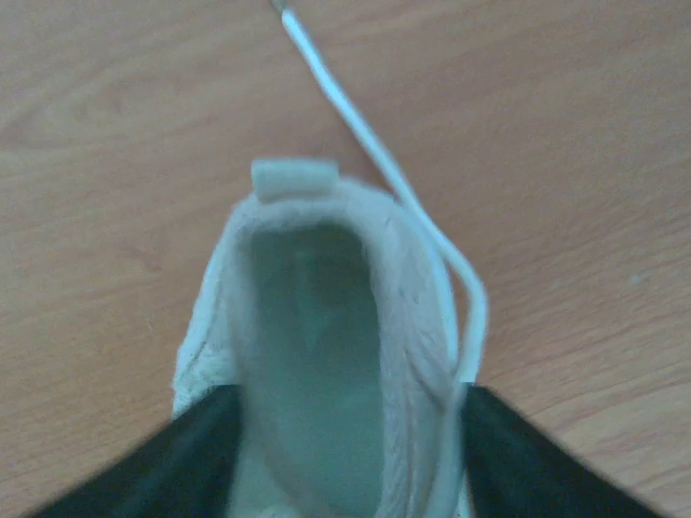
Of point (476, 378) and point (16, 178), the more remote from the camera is point (16, 178).
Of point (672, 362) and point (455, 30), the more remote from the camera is point (455, 30).
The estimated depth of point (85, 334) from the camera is 16 cm.
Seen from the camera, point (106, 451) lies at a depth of 15 cm.
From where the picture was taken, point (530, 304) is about 16 cm away.
